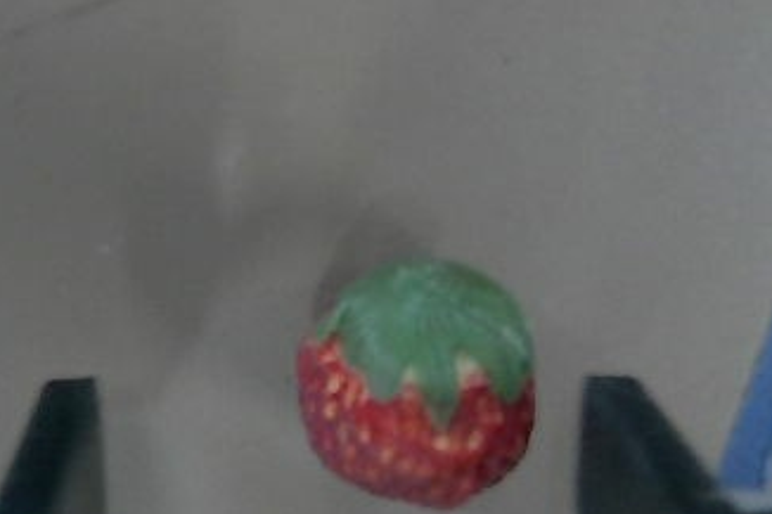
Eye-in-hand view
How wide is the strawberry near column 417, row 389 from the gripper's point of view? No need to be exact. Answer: About 30 mm
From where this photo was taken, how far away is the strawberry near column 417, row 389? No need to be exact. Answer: About 135 mm
